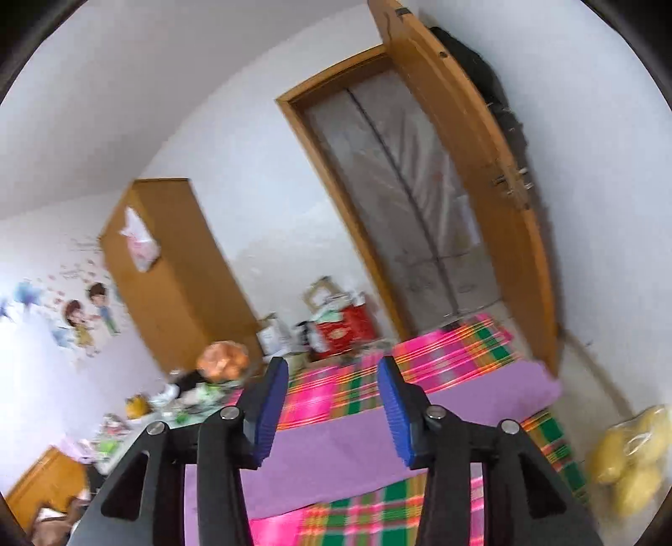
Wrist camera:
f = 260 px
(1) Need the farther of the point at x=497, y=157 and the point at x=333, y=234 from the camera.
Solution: The point at x=333, y=234
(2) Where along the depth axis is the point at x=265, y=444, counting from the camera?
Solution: 0.08 m
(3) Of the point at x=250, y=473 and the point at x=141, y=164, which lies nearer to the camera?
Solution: The point at x=250, y=473
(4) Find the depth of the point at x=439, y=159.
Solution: 1.53 m
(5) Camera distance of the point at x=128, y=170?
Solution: 1.69 m
